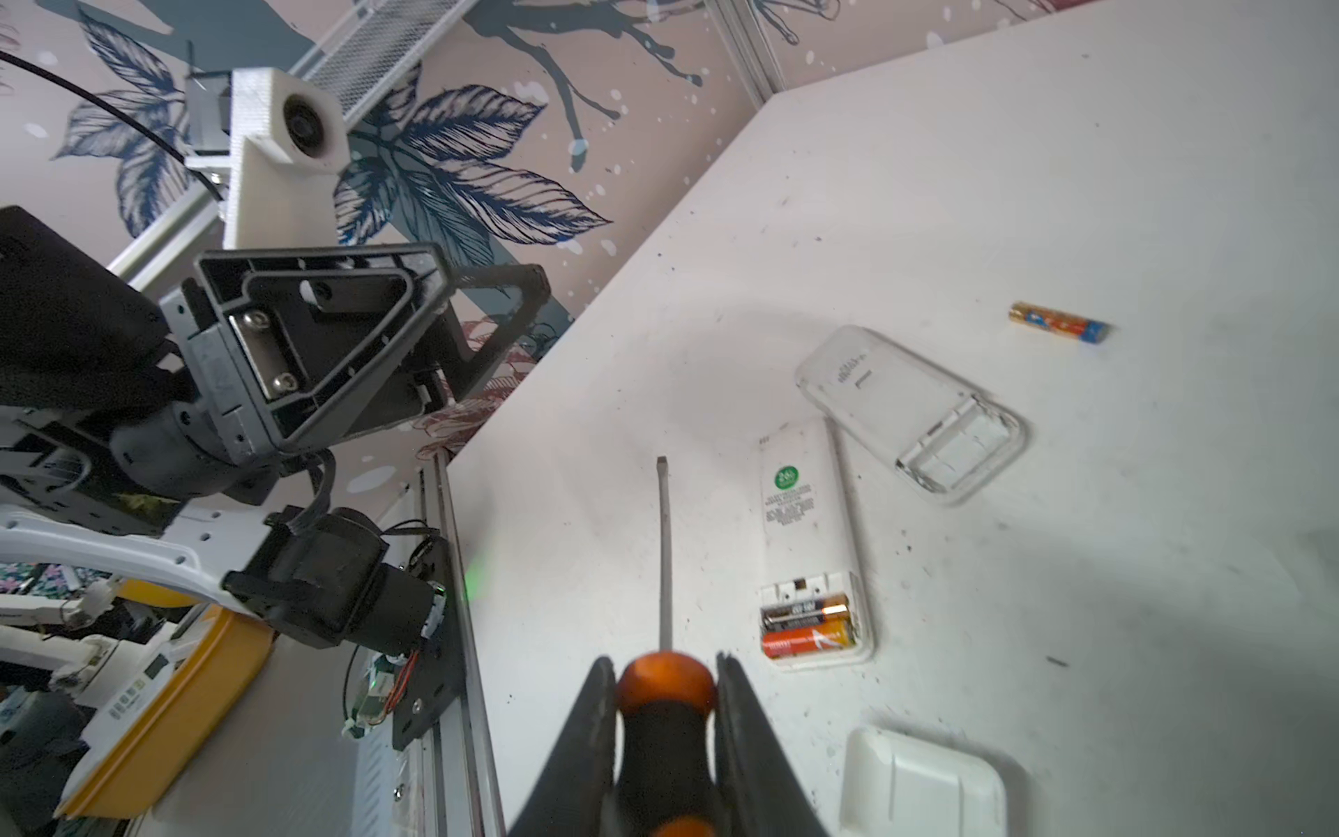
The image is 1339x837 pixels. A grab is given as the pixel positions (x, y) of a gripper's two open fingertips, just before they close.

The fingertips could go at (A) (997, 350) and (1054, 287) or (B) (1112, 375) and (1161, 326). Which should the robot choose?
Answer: A

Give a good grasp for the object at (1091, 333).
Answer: [[1032, 348], [1075, 305]]

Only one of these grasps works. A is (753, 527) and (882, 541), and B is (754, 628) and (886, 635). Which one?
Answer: A

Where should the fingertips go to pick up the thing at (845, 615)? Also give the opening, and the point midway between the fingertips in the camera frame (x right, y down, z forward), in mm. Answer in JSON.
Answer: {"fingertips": [[756, 540], [873, 515]], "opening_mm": 67, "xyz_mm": [80, 61, 262]}

